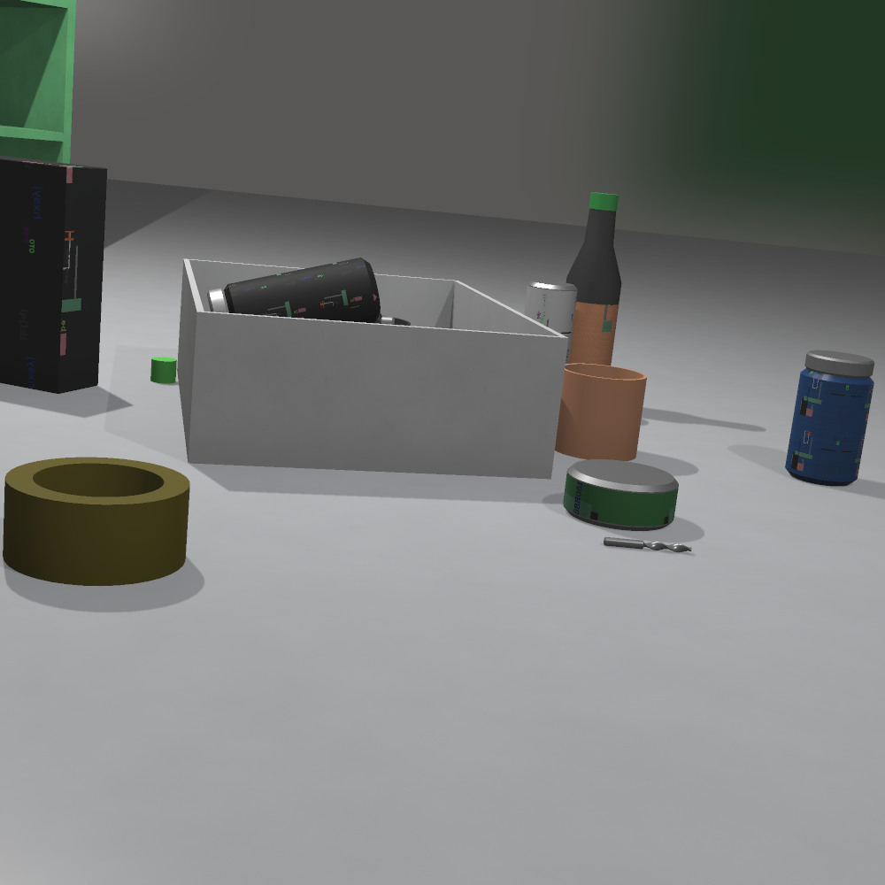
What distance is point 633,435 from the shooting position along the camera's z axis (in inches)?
46.84

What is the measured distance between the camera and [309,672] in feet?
2.134

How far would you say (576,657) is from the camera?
2.318 ft

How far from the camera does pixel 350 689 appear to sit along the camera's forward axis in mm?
635

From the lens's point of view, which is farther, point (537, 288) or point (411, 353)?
point (537, 288)

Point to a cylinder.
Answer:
(163, 370)

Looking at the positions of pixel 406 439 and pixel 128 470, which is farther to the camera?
pixel 406 439

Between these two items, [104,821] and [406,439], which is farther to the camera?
[406,439]

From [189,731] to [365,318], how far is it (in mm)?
667

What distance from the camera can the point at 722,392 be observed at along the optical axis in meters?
1.629

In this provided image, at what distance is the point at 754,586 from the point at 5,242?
764 millimetres

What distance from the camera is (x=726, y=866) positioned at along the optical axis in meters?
0.507

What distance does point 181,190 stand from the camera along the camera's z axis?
16.744 ft

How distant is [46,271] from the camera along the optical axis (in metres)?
1.207

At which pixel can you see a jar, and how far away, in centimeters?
(830, 418), 115.7 centimeters

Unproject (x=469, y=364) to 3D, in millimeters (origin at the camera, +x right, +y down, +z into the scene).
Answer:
(22, -63, 1056)

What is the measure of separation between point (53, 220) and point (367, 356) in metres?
0.363

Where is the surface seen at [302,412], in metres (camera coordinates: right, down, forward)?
(-0.111, -0.024, 1.036)

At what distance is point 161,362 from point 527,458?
43.7 cm
